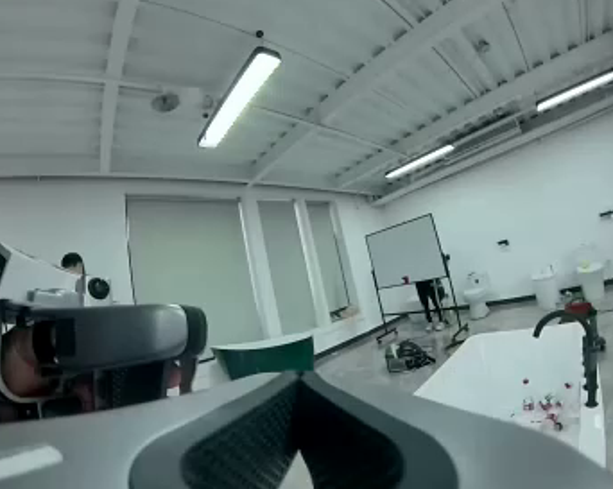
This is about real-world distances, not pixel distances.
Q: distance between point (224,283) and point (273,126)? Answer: About 220 cm, straight-line.
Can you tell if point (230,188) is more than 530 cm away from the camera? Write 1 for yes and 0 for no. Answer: 0
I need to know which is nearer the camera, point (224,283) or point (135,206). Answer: Should be point (135,206).
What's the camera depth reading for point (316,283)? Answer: Around 462 cm.
